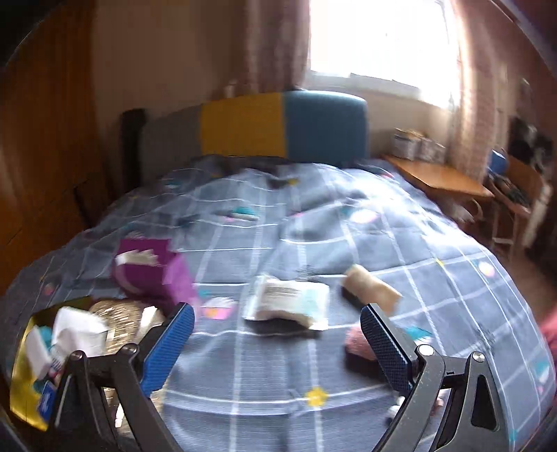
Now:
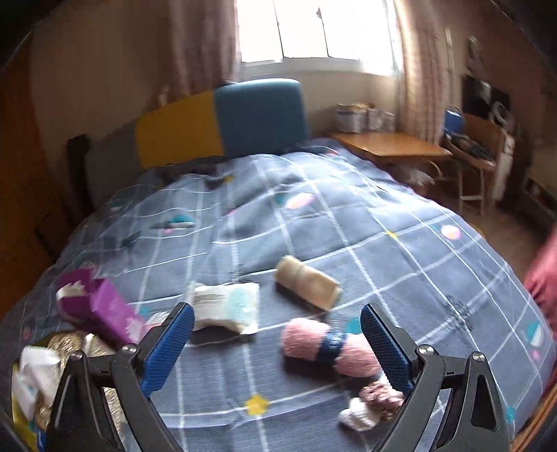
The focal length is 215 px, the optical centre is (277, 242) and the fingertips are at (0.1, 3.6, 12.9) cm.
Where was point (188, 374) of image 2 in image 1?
[249, 362]
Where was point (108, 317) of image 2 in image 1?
[176, 293]
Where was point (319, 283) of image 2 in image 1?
[385, 294]
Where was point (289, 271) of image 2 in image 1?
[357, 279]
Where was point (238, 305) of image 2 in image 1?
[312, 301]
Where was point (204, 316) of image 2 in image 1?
[277, 307]
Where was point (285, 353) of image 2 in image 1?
[350, 351]
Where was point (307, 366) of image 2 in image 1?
[367, 365]
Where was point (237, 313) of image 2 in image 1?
[310, 309]
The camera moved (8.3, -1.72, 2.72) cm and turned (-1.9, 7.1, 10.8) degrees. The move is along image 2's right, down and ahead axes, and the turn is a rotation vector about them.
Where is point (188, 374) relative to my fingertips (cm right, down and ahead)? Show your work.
Match in image 1: (249, 362)
Lens distortion: too large to triangulate
Depth by eye ~ 23.6 cm
Right of the camera ~ -12.3 cm
Down from the camera ~ 18.3 cm
Offset = (right, down, depth) - fingertips = (-12.3, 18.3, 23.6) - (0.1, 3.6, 12.9) = (-12.4, 14.7, 10.7) cm
If I closed now, would that point be between the fingertips? no
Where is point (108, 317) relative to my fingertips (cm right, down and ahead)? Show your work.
Match in image 1: (176, 293)
Lens distortion: too large to triangulate
Depth by eye ~ 20.9 cm
Right of the camera ~ -22.9 cm
Down from the camera ~ 10.2 cm
Offset = (right, down, depth) - fingertips = (-22.9, 10.2, 20.9) - (0.1, 3.6, 12.9) = (-23.0, 6.6, 8.0) cm
If I closed now, would that point be between the fingertips? no
